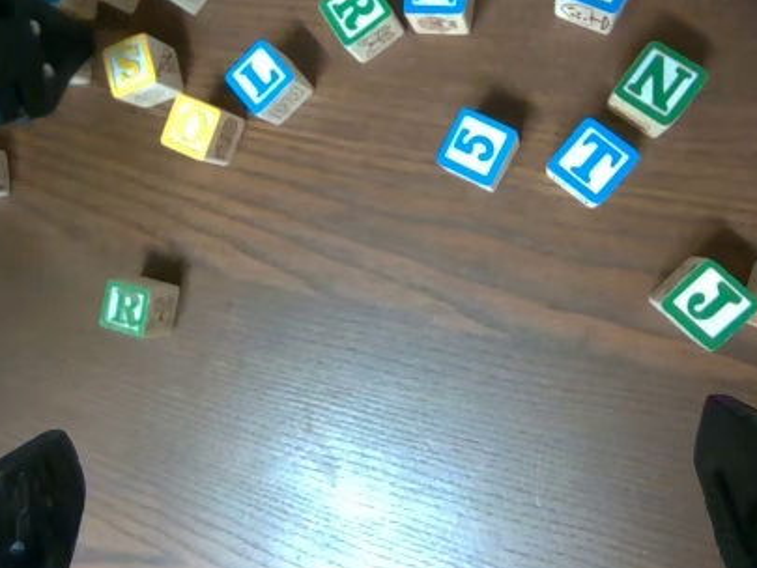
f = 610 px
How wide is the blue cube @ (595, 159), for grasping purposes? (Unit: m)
0.029 m
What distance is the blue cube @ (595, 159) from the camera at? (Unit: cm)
27.6 cm
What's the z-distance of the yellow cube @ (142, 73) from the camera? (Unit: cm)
34.2 cm
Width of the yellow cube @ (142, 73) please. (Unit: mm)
41 mm
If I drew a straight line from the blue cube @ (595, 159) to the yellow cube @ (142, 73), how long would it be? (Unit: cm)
24.7 cm
